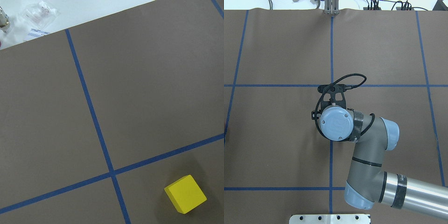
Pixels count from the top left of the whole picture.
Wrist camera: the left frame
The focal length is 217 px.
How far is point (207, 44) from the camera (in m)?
0.540
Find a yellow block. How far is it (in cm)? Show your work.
Pixel: (185, 193)
Edges: (171, 203), (198, 185)
Apparent span = √((198 − 171)² + (203 − 185)²) = 32 px
True span ≈ 6.3 cm
Depth = focal length × true span / apparent span = 217 × 6.3 / 32 = 42.7 cm
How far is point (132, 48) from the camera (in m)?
0.556
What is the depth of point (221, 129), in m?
0.469
